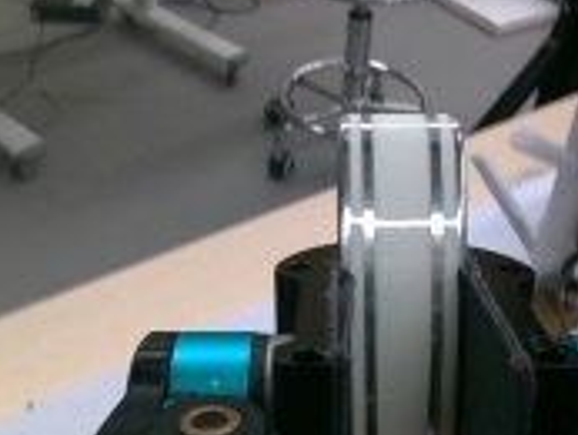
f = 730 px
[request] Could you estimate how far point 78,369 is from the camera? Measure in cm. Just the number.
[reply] 36.2
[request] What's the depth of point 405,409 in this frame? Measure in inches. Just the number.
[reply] 3.5
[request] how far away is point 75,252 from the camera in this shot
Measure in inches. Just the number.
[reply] 54.0
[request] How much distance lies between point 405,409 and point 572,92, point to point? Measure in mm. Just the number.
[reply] 1528
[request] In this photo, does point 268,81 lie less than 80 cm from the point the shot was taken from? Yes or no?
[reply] no
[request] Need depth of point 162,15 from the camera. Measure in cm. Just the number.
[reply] 197.6
